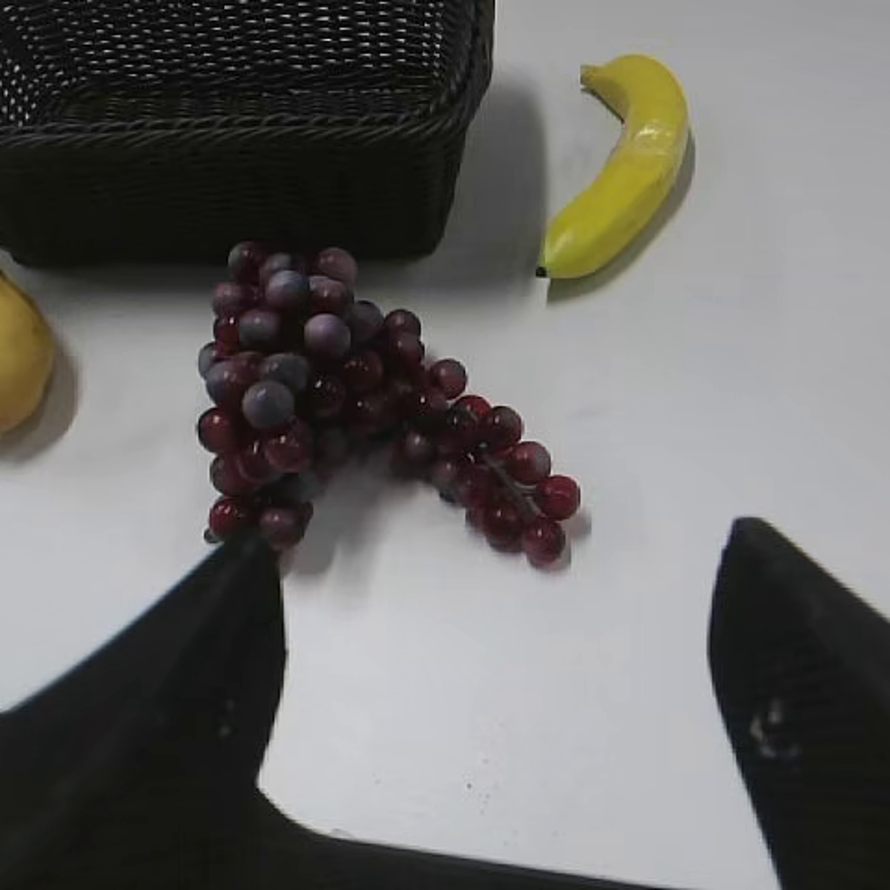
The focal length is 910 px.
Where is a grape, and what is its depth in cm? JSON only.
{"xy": [269, 403], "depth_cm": 33.2}
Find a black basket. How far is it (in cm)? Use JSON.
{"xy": [101, 130], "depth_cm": 39.0}
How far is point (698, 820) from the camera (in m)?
0.31
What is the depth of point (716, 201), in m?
0.50
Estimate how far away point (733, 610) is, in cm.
11.1
